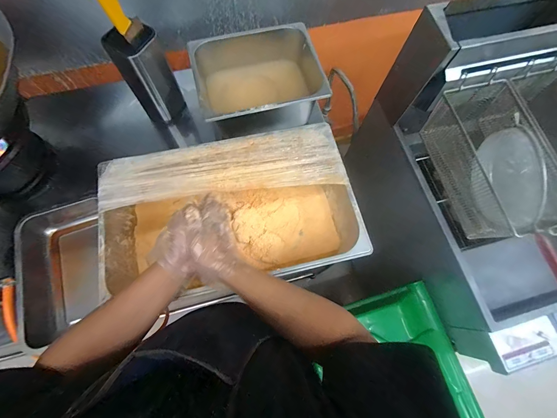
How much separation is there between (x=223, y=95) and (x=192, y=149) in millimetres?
251

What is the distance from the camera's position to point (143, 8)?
2.572 feet

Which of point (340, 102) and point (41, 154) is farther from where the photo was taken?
point (340, 102)

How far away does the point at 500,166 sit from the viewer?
532mm

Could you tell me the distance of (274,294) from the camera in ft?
1.368

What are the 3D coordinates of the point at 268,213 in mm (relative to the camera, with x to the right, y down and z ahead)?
(-27, 11, 690)

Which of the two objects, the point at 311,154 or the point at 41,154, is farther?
the point at 41,154

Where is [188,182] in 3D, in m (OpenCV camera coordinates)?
(-0.191, -0.056, 0.573)

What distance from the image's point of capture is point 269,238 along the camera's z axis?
0.636 meters

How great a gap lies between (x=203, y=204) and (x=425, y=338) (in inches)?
26.96

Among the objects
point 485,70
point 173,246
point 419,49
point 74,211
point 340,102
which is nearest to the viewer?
point 173,246

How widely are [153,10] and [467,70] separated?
837mm

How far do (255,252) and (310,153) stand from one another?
26.0 centimetres

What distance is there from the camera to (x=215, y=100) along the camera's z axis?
754 millimetres

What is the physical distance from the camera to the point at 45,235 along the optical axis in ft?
2.107

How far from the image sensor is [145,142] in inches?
46.58

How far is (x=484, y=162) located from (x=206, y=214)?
57.9cm

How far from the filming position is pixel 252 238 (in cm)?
63.4

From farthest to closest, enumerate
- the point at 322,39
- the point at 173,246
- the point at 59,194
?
the point at 322,39
the point at 59,194
the point at 173,246

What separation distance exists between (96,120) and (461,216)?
4.184 feet

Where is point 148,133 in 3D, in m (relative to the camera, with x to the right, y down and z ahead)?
(-0.563, -0.328, 1.174)

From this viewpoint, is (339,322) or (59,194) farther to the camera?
(59,194)

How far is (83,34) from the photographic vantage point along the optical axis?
33.01 inches
